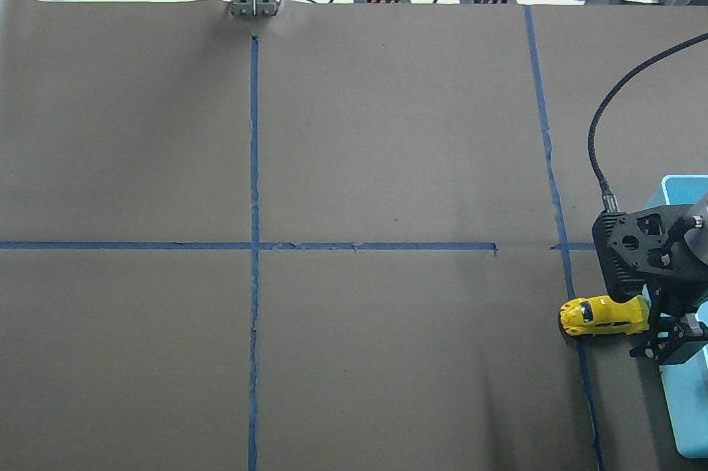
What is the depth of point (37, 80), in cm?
98.3
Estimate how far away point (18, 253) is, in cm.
89.1
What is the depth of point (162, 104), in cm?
97.5
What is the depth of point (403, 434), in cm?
81.7
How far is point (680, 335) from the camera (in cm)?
66.9
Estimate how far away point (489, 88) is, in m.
0.99
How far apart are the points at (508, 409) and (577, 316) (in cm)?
14.2
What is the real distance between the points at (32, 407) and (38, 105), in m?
0.43
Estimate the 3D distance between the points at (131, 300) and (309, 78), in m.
0.41
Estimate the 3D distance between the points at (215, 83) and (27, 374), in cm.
47.9
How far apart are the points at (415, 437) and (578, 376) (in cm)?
21.3
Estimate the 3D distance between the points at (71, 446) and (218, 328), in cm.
22.0
